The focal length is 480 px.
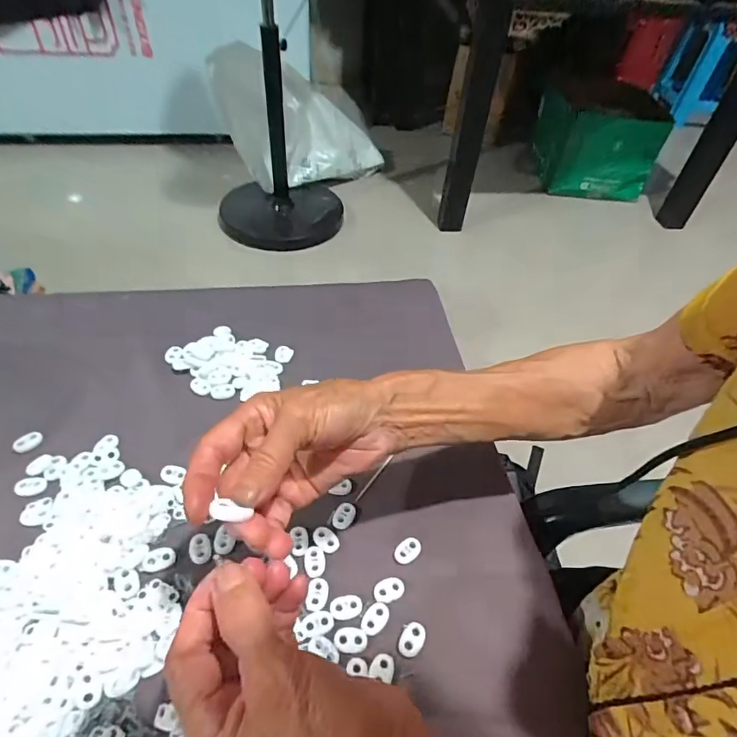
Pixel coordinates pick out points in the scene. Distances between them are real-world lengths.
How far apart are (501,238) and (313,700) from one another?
186.7cm

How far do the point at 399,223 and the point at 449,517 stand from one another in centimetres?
155.5

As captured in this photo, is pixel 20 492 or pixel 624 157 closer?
pixel 20 492

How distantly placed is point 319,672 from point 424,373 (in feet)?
0.603

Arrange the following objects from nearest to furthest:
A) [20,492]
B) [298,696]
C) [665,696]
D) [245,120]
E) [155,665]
[298,696] → [665,696] → [155,665] → [20,492] → [245,120]

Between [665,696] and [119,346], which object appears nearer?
[665,696]

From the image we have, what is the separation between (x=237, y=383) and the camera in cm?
46.8

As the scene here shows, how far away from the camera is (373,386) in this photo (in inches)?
11.49

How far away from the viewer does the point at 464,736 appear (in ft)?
0.957

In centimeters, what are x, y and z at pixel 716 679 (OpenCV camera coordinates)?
(17.5, 15.6, 24.0)

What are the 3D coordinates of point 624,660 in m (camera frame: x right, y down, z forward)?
(0.154, 0.176, 0.287)

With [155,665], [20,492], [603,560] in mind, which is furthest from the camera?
[603,560]

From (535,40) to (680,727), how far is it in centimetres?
181.9

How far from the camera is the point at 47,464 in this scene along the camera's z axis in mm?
394

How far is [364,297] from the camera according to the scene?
57.8 cm

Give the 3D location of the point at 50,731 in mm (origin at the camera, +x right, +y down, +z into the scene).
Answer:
(-184, 210, 277)

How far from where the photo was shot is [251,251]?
4.805 feet

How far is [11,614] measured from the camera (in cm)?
31.0

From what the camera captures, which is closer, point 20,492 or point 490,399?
point 490,399

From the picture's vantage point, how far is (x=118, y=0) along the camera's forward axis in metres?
1.423

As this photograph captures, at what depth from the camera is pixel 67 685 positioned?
0.290 metres

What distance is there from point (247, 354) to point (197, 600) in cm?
30.5

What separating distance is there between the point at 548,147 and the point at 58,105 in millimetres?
1740
